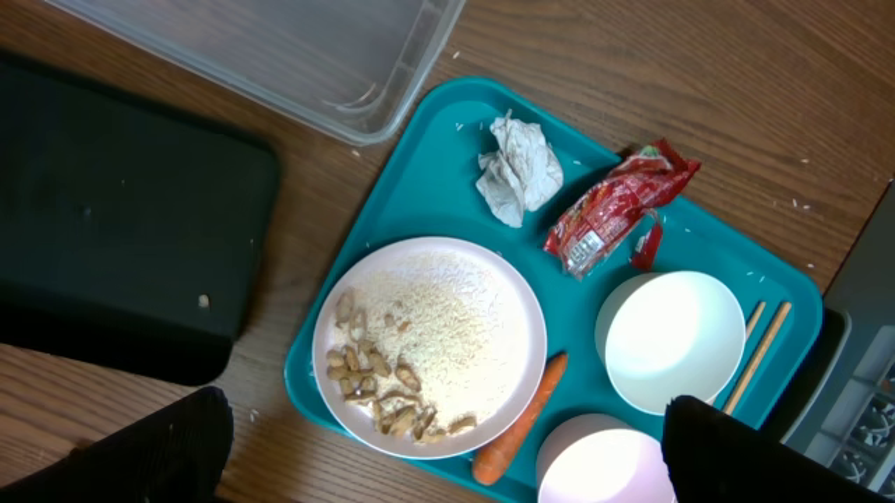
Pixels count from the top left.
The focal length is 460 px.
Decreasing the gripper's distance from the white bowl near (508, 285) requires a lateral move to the right.
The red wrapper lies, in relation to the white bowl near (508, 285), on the right side of it in the image.
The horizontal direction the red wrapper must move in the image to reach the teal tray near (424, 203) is left.
